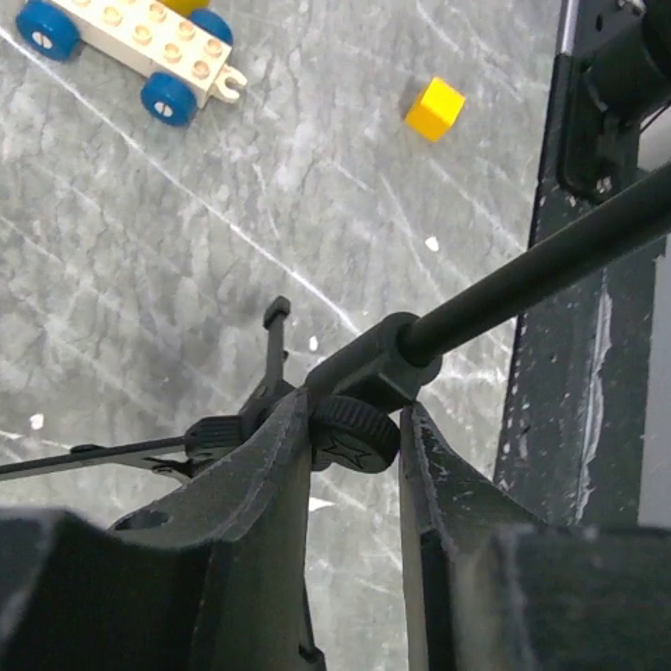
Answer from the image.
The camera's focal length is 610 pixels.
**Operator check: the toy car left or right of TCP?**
left

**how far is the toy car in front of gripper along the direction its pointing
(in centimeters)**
23.2

